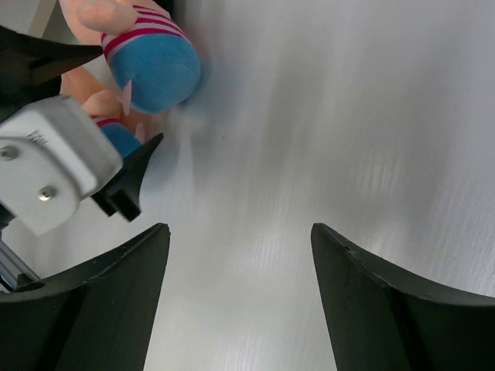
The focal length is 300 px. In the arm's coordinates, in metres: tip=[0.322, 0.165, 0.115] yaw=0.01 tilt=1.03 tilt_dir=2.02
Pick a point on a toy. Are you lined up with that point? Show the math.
Toy: at (153, 62)
Spot straight below the gripper: (317, 216)
Error right in the image ≈ -0.104 m
Error up in the image ≈ 0.117 m
Image right, in the arm's axes = (cos(yaw), sin(yaw)) = (cos(0.01), sin(0.01)) = (1.000, 0.010)
Image up, in the arm's axes = (-sin(yaw), cos(yaw)) = (-0.010, 1.000)
Move = error right × image right + error up × image up = -0.104 × (1.000, 0.010) + 0.117 × (-0.010, 1.000) = (-0.105, 0.116) m
Target = tip + move = (0.322, 0.165) + (-0.105, 0.116) = (0.217, 0.281) m
Length of the move = √((-0.105)² + 0.116²) = 0.156 m
Lined up (within 0.02 m)? 0.156 ≥ 0.02, so no
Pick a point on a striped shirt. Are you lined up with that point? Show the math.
Striped shirt: at (151, 22)
Spot straight below the gripper: (317, 216)
Error right in the image ≈ -0.109 m
Error up in the image ≈ 0.151 m
Image right, in the arm's axes = (cos(yaw), sin(yaw)) = (cos(0.01), sin(0.01)) = (1.000, 0.010)
Image up, in the arm's axes = (-sin(yaw), cos(yaw)) = (-0.010, 1.000)
Move = error right × image right + error up × image up = -0.109 × (1.000, 0.010) + 0.151 × (-0.010, 1.000) = (-0.111, 0.150) m
Target = tip + move = (0.322, 0.165) + (-0.111, 0.150) = (0.211, 0.315) m
Length of the move = √((-0.111)² + 0.150²) = 0.187 m
Lined up (within 0.02 m)? 0.187 ≥ 0.02, so no
